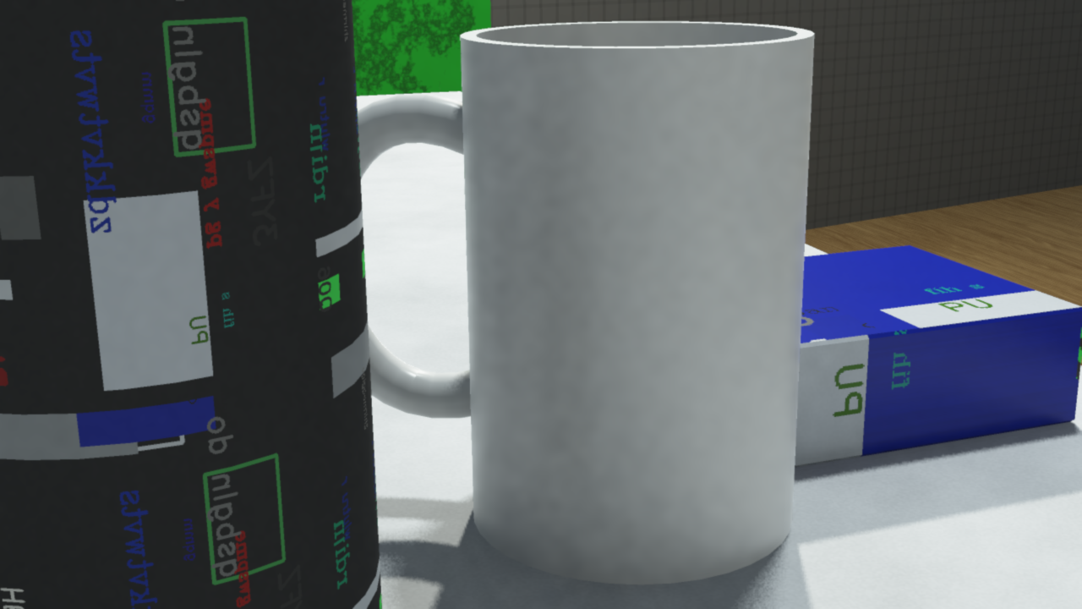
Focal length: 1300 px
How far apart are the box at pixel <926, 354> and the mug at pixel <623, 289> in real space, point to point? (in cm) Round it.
10 cm.

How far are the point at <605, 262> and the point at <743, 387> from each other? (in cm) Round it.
4 cm.

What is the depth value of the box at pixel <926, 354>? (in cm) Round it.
30 cm.

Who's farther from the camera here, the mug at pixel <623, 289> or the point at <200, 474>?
The mug at pixel <623, 289>.

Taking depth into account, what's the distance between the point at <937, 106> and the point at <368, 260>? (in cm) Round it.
452 cm.

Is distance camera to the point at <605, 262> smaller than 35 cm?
Yep.

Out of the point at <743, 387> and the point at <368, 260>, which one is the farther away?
The point at <368, 260>.

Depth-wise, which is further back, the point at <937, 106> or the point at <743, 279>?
The point at <937, 106>.

